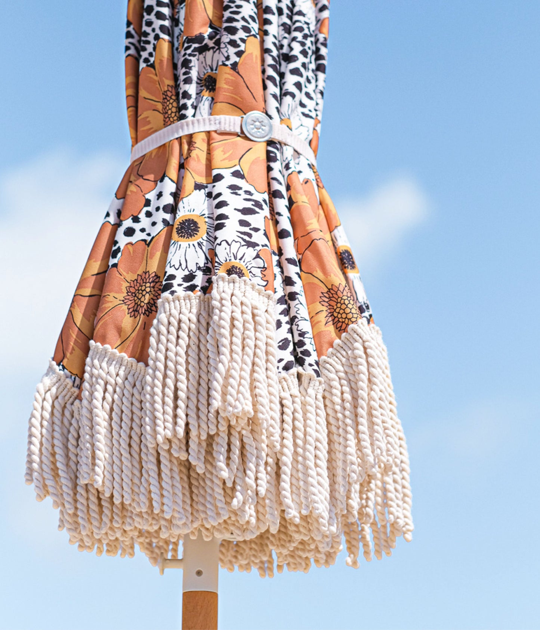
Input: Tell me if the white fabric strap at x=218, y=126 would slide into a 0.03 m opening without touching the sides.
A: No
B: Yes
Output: B
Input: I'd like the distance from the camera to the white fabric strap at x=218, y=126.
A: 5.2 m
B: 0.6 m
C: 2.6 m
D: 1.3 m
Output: D
